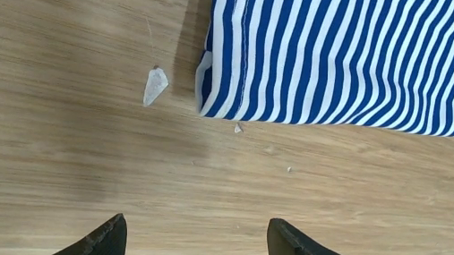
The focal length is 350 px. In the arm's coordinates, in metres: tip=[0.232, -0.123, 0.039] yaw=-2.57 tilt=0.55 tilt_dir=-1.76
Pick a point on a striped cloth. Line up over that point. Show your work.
Striped cloth: at (365, 44)
Spot straight below the gripper: (175, 190)
Error right in the image ≈ 0.098 m
Error up in the image ≈ 0.065 m
Image right, in the arm's axes = (cos(yaw), sin(yaw)) = (cos(-2.57), sin(-2.57)) = (-0.841, -0.541)
Image up, in the arm's axes = (-sin(yaw), cos(yaw)) = (0.541, -0.841)
Move = error right · image right + error up · image up = 0.098 · (-0.841, -0.541) + 0.065 · (0.541, -0.841) = (-0.047, -0.108) m
New position = tip + move = (0.232, -0.123) + (-0.047, -0.108) = (0.185, -0.231) m
Length of the move = √((-0.047)² + (-0.108)²) = 0.118 m
Lined up before the move (within 0.02 m)? 0.118 ≥ 0.02, so no
